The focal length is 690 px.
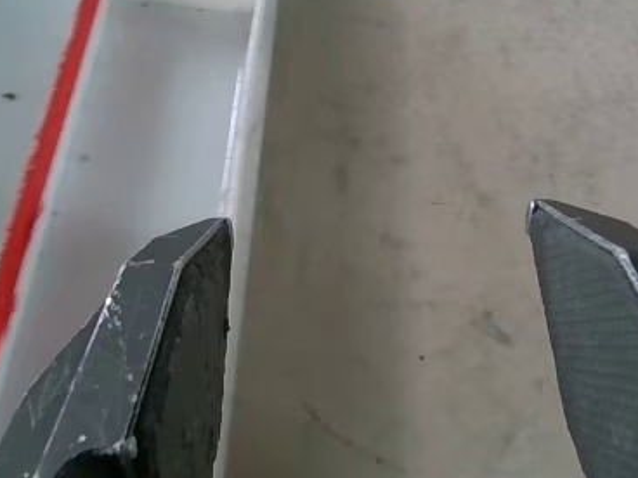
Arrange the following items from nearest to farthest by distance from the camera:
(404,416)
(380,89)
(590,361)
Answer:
(590,361)
(404,416)
(380,89)

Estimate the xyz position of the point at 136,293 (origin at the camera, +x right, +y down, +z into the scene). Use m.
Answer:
(-0.020, 0.006, 0.074)

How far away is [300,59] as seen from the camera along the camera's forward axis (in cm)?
15.8

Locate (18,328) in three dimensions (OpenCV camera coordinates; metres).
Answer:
(-0.050, 0.015, 0.115)

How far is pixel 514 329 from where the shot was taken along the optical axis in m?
0.132

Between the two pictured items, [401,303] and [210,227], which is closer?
[210,227]

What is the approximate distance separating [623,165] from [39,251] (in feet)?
0.414

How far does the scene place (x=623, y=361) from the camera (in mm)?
74

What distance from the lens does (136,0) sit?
0.510 feet

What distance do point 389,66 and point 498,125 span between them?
0.095 feet

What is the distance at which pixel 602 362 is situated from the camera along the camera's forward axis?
8.0 cm

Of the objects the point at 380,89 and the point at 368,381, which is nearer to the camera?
the point at 368,381

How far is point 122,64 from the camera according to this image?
146mm

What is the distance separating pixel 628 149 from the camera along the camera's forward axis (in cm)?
15.9

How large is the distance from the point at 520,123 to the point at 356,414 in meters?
0.080

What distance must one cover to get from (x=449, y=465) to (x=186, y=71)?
0.313ft

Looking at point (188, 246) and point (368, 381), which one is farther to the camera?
point (368, 381)

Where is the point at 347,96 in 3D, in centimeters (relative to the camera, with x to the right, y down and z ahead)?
(0.7, -3.3, 15.5)

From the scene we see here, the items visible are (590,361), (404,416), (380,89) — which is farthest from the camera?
(380,89)

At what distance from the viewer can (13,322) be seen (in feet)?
0.379

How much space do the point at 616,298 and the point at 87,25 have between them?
122 millimetres

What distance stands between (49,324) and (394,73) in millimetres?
94

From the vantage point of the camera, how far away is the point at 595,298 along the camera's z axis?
8.2 centimetres
